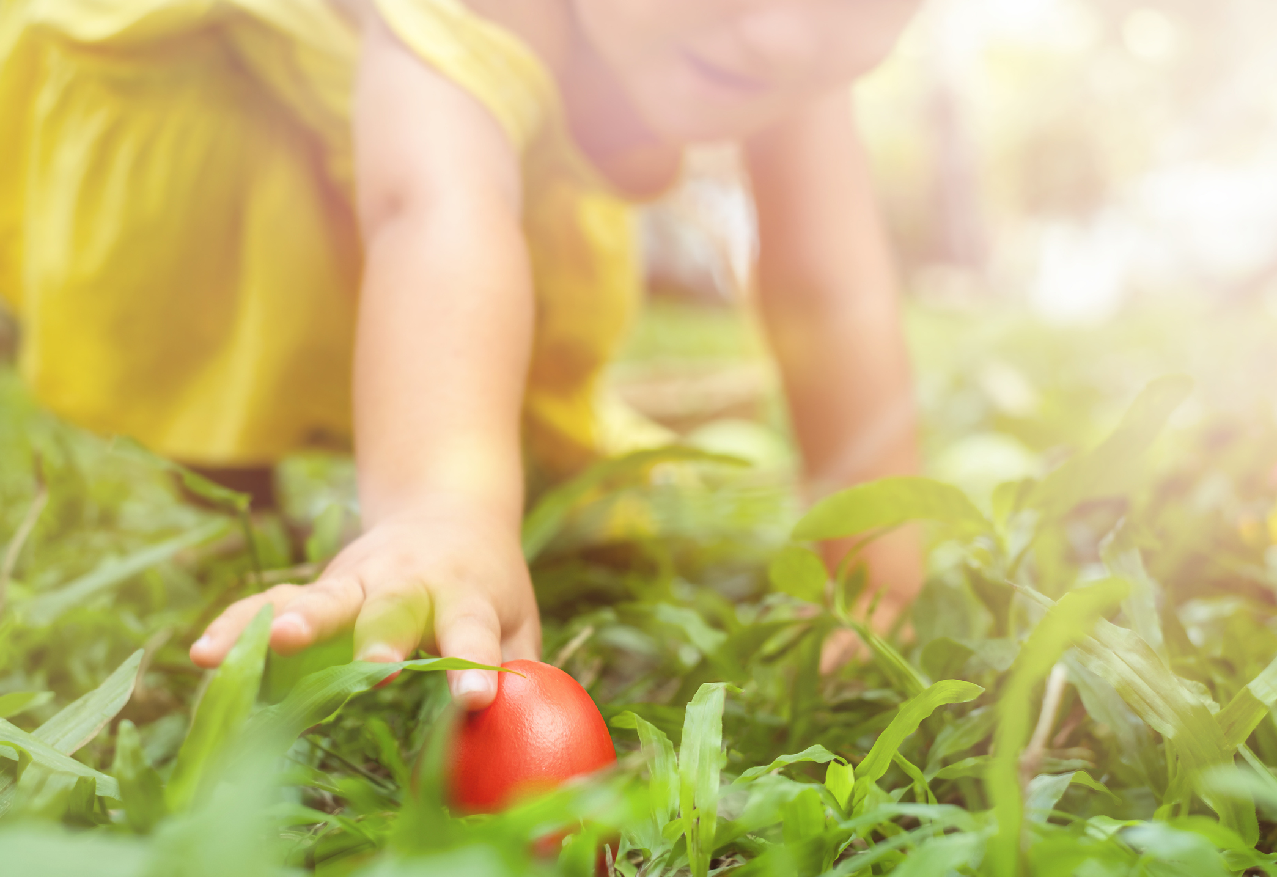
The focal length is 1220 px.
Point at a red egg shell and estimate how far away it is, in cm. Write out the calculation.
Position in the image: (526, 739)
Endpoints: (448, 791), (589, 697)
Span in the image = √((589 - 448)² + (791 - 697)²) = 169 px
True span ≈ 4.5 cm
Depth = focal length · true span / span in the image = 1220 · 4.5 / 169 = 32.5 cm
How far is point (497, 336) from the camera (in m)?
0.463
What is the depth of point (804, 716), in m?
0.405
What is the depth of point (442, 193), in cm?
48.3
